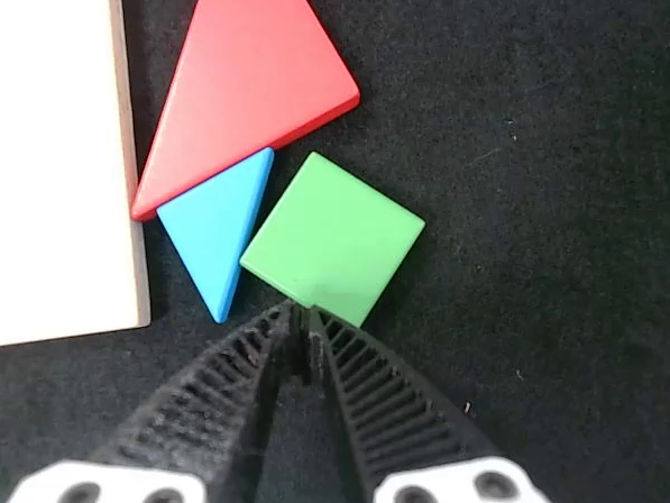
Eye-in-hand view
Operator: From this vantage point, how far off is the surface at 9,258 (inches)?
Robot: 5.1 in from the camera.
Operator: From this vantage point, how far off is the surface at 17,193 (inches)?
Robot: 5.2 in from the camera.
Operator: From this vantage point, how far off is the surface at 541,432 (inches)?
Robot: 5.3 in from the camera.
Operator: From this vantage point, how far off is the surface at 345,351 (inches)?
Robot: 4.2 in from the camera.
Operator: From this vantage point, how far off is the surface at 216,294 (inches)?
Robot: 5.0 in from the camera.
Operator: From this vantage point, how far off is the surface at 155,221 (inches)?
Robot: 5.5 in from the camera.
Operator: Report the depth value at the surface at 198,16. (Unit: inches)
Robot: It's 5.3 in away.
